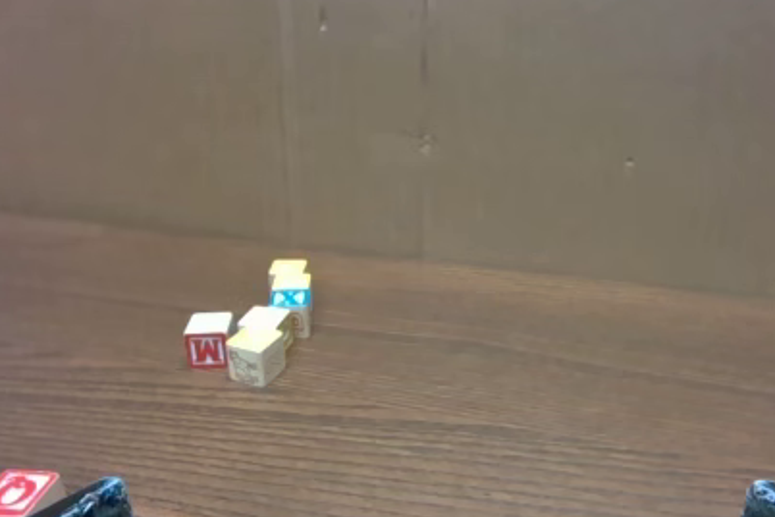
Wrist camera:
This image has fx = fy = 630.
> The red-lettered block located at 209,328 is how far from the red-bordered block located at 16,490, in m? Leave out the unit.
0.169
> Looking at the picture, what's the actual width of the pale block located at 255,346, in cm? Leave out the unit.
3.7
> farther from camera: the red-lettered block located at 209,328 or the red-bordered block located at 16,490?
red-lettered block
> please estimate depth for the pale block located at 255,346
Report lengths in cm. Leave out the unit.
43.4
